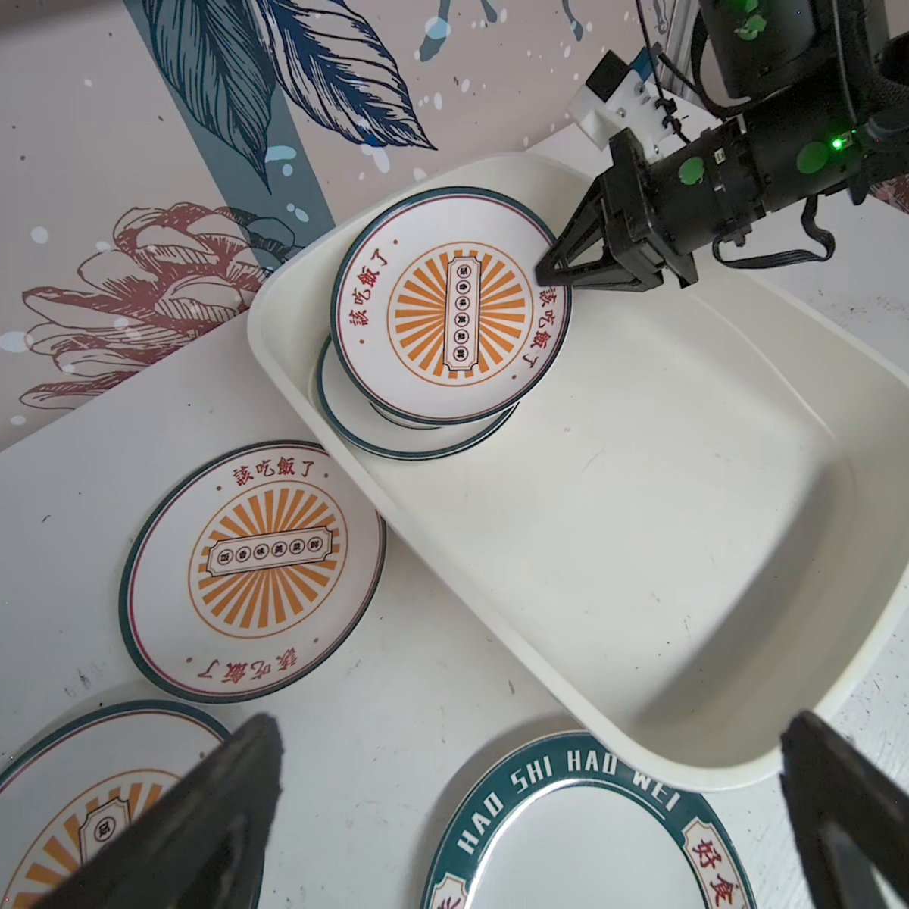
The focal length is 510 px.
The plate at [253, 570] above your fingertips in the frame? yes
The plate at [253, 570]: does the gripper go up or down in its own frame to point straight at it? down
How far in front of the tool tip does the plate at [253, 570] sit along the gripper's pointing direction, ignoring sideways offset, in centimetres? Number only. 23.5
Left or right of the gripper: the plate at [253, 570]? left
